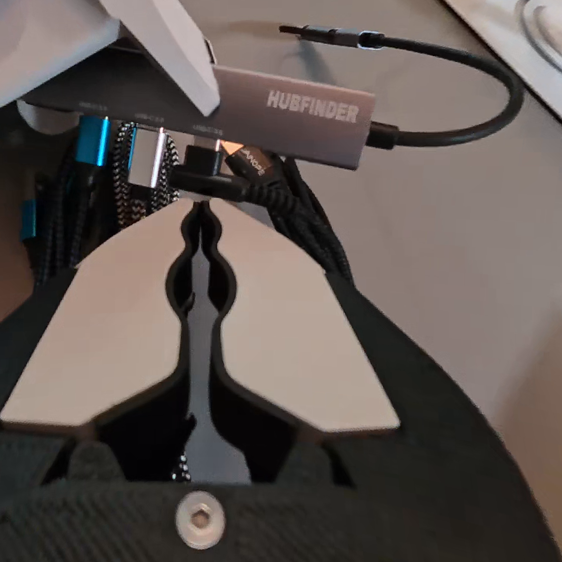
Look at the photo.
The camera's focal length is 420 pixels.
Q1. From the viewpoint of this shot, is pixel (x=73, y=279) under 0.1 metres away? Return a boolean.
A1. true

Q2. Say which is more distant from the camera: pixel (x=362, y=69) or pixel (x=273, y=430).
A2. I'd go with pixel (x=362, y=69).

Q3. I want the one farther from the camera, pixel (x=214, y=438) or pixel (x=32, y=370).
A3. Pixel (x=214, y=438) sits farther back.

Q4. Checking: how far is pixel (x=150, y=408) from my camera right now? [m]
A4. It's about 0.069 metres away.

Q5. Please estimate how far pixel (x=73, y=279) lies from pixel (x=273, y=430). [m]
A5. About 0.051 metres, straight-line.

